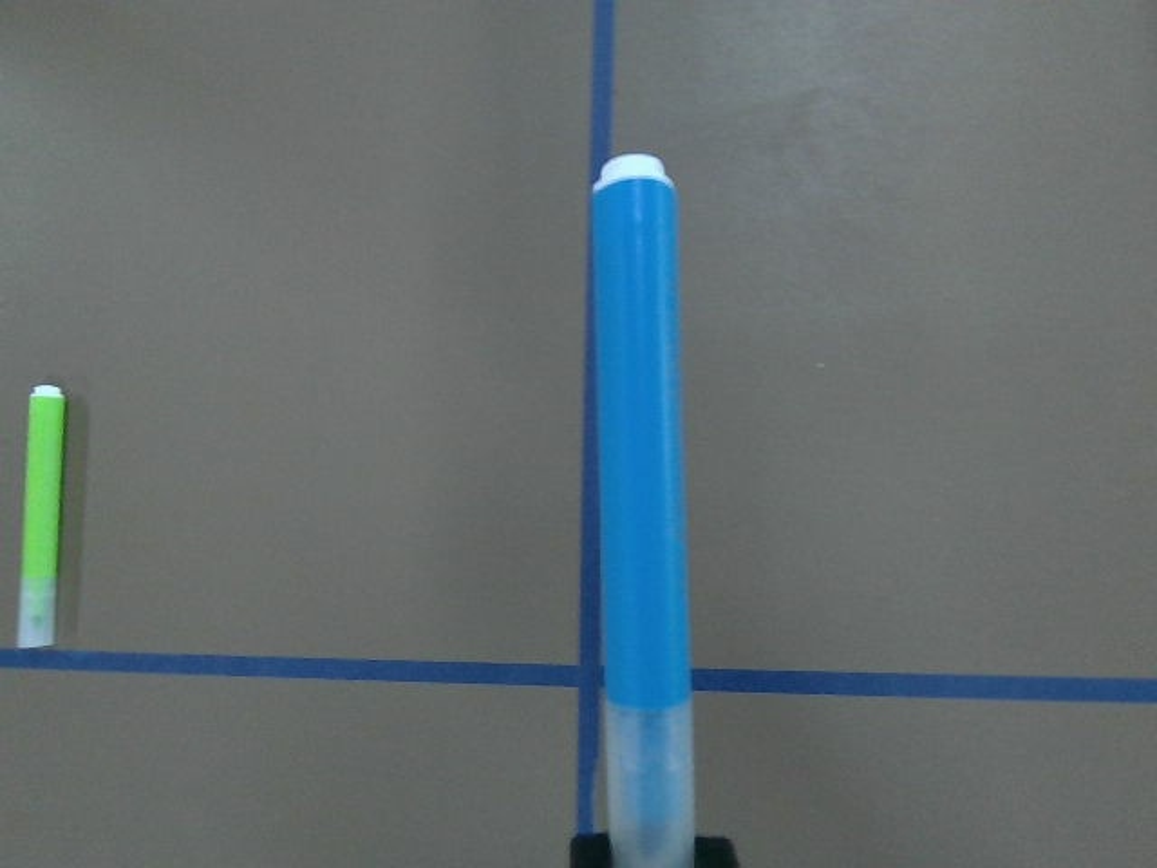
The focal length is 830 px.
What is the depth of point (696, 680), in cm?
37.1
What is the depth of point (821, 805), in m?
0.359
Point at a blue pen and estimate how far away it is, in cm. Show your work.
Position in the image: (637, 216)
Edge pixels: (600, 512), (683, 510)
Span in pixels = sqrt((683 - 600)^2 + (512 - 510)^2) = 83 px
Actual span: about 1.5 cm
Depth = focal length * actual span / span in pixels = 830 * 1.5 / 83 = 15.0 cm
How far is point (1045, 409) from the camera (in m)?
0.352
